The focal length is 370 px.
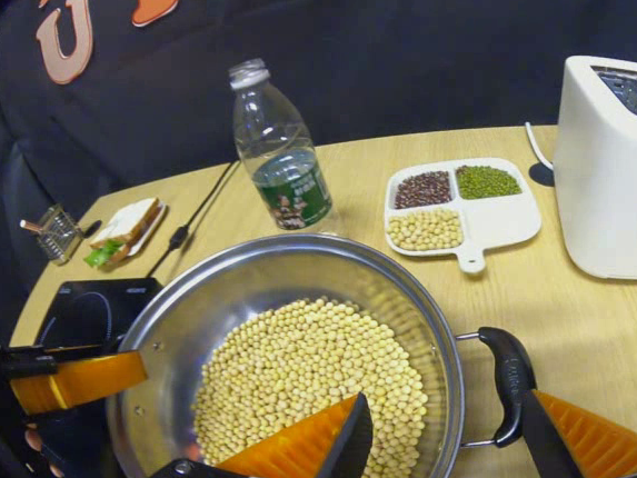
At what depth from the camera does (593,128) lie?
0.585 ft

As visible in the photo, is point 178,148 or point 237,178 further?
point 178,148

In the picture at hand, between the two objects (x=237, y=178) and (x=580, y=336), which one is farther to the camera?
(x=237, y=178)

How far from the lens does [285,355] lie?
0.857 ft

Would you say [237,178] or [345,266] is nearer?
[345,266]

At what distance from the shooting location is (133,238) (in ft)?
1.59

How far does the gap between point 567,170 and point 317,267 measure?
242mm

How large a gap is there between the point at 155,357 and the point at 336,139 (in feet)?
1.63

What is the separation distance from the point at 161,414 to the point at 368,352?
0.18 m

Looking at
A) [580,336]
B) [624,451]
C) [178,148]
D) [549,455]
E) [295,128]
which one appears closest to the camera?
[624,451]

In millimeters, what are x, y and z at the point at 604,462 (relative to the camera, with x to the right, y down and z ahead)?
(72, 74, 56)

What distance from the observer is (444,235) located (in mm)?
305

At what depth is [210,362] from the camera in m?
0.28

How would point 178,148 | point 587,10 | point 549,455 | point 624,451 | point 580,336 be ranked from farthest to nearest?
point 178,148 → point 587,10 → point 580,336 → point 549,455 → point 624,451

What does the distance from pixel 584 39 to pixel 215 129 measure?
0.67 metres

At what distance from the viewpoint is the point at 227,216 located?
1.631ft

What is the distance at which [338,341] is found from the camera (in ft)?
0.83

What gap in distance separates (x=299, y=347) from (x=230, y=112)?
0.52 m

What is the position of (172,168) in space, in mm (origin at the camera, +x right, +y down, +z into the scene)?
(-341, -174, 749)

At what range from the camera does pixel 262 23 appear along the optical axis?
0.48m

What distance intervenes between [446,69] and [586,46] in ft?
0.77

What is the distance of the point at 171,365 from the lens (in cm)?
27.0

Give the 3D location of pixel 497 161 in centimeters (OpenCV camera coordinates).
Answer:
(20.7, -10.8, 37.5)
